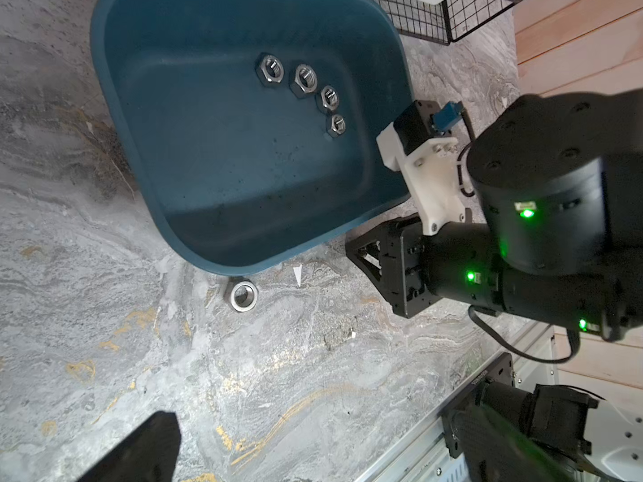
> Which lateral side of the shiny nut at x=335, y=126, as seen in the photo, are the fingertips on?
Left
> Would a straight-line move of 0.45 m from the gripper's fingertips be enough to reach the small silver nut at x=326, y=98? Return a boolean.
True
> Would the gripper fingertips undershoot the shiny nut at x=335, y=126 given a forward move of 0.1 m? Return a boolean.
True
